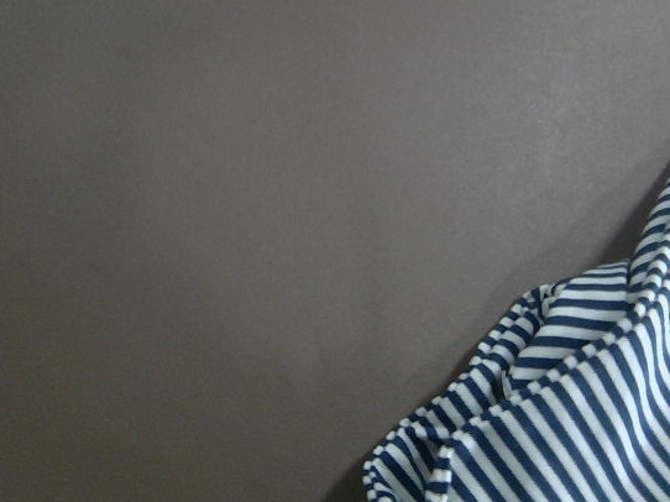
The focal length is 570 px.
Need depth of pixel (644, 353) from the camera. Measure in centimeters.

17.4

what is distance of pixel (219, 306) to the camera
Measure in centimeters.

17.5

What depth would a depth sensor at the camera report for pixel (118, 41)? Measure in centimeters.

18.5

Where along the depth axis is pixel (570, 360), counting from the camera? Measure in centimeters.

17.3

the depth at pixel (333, 361)? Measure in centimeters.

17.7

does pixel (518, 408) sit further than 7 cm away from the lens

Yes.

Tell me the distance from the camera to pixel (110, 42). Measure in centimeters.

18.4

